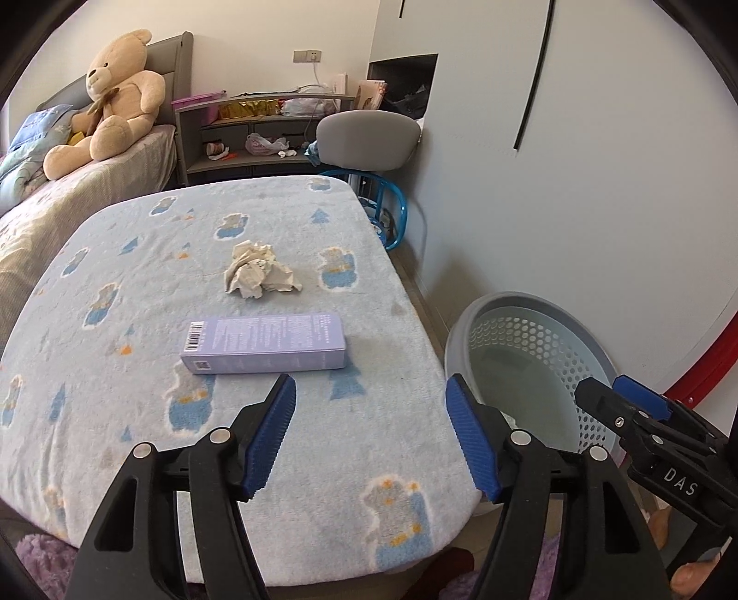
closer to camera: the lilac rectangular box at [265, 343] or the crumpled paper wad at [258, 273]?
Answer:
The lilac rectangular box.
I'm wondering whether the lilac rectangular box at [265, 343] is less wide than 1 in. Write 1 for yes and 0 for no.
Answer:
0
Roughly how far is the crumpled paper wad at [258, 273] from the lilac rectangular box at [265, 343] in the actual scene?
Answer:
0.098 m.
